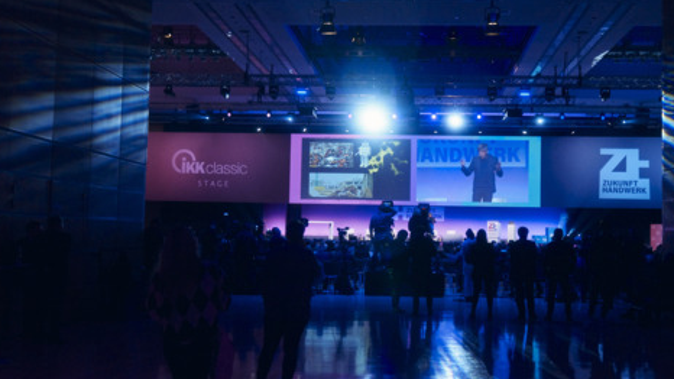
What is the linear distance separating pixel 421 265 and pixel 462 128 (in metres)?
11.3

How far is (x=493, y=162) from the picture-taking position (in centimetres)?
1959

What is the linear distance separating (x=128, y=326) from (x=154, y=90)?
35.4 feet

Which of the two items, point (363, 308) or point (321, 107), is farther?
point (321, 107)

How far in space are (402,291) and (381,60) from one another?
601 cm

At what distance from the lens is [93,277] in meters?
9.78

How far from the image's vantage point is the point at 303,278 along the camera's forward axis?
5.04 meters

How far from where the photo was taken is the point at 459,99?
18676 mm

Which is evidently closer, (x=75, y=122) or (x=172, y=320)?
(x=172, y=320)

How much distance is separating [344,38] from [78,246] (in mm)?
8329

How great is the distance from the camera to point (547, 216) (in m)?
21.0

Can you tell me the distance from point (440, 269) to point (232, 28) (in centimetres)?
763

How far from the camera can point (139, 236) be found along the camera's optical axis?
11.0m

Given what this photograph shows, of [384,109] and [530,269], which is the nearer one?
[530,269]

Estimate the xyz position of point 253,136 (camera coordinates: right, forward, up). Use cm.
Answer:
(-268, 2081, 172)

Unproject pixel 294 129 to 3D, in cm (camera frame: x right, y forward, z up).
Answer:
(-145, 2202, 208)

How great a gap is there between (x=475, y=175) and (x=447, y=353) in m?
12.9

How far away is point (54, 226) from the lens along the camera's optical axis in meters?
7.78

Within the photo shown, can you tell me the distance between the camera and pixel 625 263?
10.9m

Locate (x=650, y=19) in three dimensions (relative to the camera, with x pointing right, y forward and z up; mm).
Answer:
(6109, 11899, 3319)

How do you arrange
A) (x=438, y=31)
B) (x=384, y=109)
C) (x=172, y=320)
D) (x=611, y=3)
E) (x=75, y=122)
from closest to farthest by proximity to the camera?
(x=172, y=320) < (x=75, y=122) < (x=611, y=3) < (x=438, y=31) < (x=384, y=109)

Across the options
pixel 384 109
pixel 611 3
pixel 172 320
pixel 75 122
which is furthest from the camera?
pixel 384 109

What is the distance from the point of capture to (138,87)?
10770 millimetres
